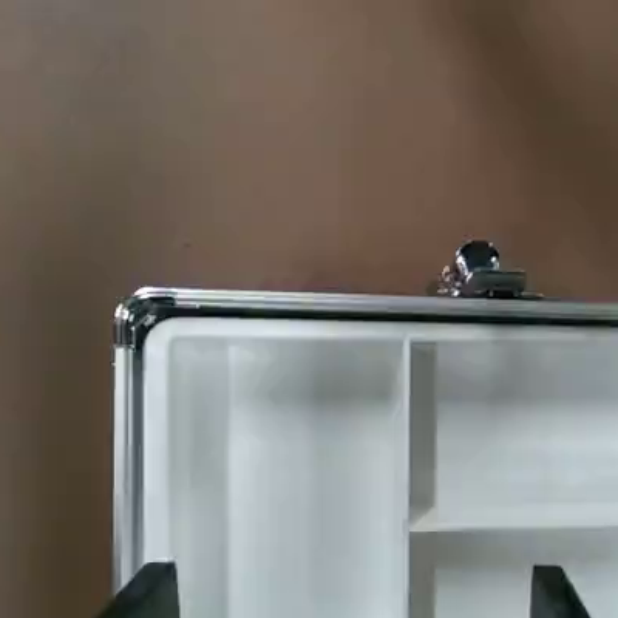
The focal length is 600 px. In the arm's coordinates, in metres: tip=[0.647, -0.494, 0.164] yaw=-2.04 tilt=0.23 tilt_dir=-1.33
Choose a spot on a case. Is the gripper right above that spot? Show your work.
Case: at (354, 470)
Going straight down, the gripper lands at: (336, 511)
Offset right in the image: about 0.008 m
Offset up in the image: about 0.016 m
Image right, in the arm's axes = (cos(yaw), sin(yaw)) = (cos(-2.04), sin(-2.04)) = (-0.452, -0.892)
Image up, in the arm's axes = (-sin(yaw), cos(yaw)) = (0.892, -0.452)
Move = offset right * image right + offset up * image up = 0.008 * (-0.452, -0.892) + 0.016 * (0.892, -0.452) = (0.011, -0.014) m
Goal = tip + move = (0.647, -0.494) + (0.011, -0.014) = (0.658, -0.508) m
Distance to move = sqrt(0.011^2 + (-0.014)^2) = 0.018 m
Lined up (within 0.02 m)? 0.018 < 0.02, so yes
